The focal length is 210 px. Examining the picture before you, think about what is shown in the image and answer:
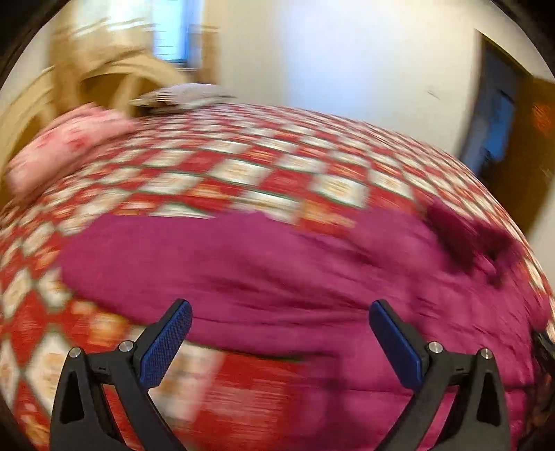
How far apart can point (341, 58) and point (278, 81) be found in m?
0.593

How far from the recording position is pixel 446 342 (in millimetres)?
139

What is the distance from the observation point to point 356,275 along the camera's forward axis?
0.195 metres

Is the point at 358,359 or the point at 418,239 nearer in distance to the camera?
the point at 358,359

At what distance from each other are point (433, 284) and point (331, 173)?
0.902 ft

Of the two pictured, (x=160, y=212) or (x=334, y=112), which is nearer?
(x=160, y=212)

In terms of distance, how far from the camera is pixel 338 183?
36.3 cm

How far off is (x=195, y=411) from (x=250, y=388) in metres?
0.051

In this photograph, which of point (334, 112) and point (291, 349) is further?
point (334, 112)

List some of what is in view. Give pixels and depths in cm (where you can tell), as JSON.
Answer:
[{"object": "jacket", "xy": [264, 278], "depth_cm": 18.9}, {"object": "pink pillow", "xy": [66, 146]}, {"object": "cream headboard", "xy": [114, 80]}]

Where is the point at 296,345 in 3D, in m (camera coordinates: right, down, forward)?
(0.011, 0.084, 0.157)

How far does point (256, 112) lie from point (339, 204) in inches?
28.73

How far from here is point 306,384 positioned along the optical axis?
14.0 cm

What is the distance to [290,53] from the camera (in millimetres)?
1324

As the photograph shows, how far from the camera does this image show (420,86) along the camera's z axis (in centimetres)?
119.9

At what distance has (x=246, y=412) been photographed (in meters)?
0.124

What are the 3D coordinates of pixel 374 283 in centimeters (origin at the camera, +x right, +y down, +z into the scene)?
(8.9, 4.3, 19.2)

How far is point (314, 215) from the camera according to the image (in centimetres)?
29.8
